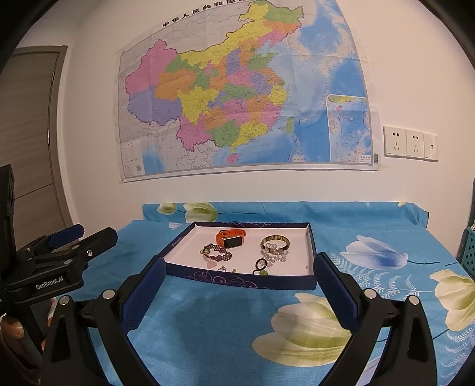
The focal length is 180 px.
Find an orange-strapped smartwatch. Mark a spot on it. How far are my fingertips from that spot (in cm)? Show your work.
Where the fingertips would meet: at (240, 255), depth ~ 12.9 cm
Orange-strapped smartwatch: at (231, 237), depth ~ 38.9 cm
Ahead = object depth - fingertip depth = 38.9 - 12.9 = 26.0 cm
Right of the fingertips ~ -1.6 cm
Down from the fingertips ~ 3.4 cm
Distance = sqrt(ahead**2 + right**2 + down**2) = sqrt(26.0**2 + (-1.6)**2 + 3.4**2) = 26.3 cm
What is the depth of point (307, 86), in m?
0.388
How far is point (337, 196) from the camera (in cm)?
46.4
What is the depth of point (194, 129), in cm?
51.8
